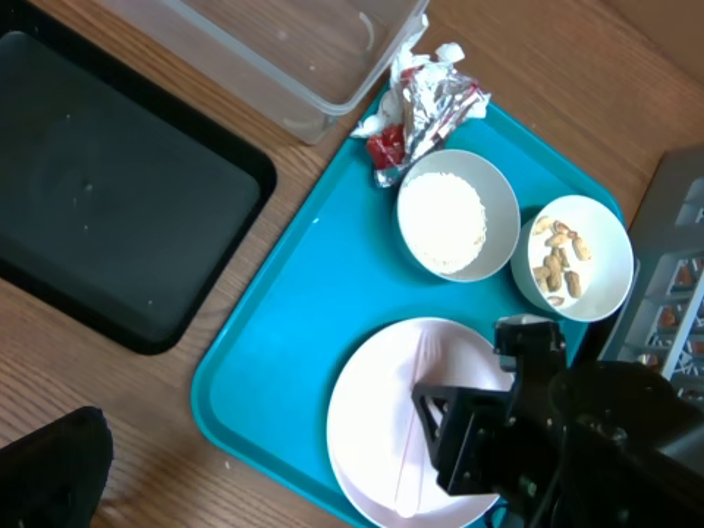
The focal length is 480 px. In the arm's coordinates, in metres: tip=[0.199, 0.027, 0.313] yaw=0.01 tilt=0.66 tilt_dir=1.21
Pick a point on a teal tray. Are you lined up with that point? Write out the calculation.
Teal tray: at (341, 283)
Going straight down, the gripper lands at: (232, 358)
Offset right in the picture ≈ 0.094 m
Offset up in the picture ≈ 0.067 m
Picture right, in the arm's axes = (cos(yaw), sin(yaw)) = (cos(0.01), sin(0.01)) = (1.000, 0.010)
Picture up, in the arm's axes = (-sin(yaw), cos(yaw)) = (-0.010, 1.000)
Move = offset right × picture right + offset up × picture up = 0.094 × (1.000, 0.010) + 0.067 × (-0.010, 1.000) = (0.093, 0.068) m
Target = tip + move = (0.199, 0.027) + (0.093, 0.068) = (0.292, 0.095) m
Length of the move = √(0.093² + 0.068²) = 0.115 m
Lined up (within 0.02 m)? 0.115 ≥ 0.02, so no
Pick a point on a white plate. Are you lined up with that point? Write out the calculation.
White plate: at (370, 404)
Going straight down, the gripper lands at: (232, 358)
Offset right in the picture ≈ 0.121 m
Offset up in the picture ≈ -0.038 m
Picture right, in the arm's axes = (cos(yaw), sin(yaw)) = (cos(0.01), sin(0.01)) = (1.000, 0.010)
Picture up, in the arm's axes = (-sin(yaw), cos(yaw)) = (-0.010, 1.000)
Move = offset right × picture right + offset up × picture up = 0.121 × (1.000, 0.010) + (-0.038) × (-0.010, 1.000) = (0.121, -0.037) m
Target = tip + move = (0.199, 0.027) + (0.121, -0.037) = (0.320, -0.010) m
Length of the move = √(0.121² + (-0.037)²) = 0.127 m
Lined up (within 0.02 m)? 0.127 ≥ 0.02, so no
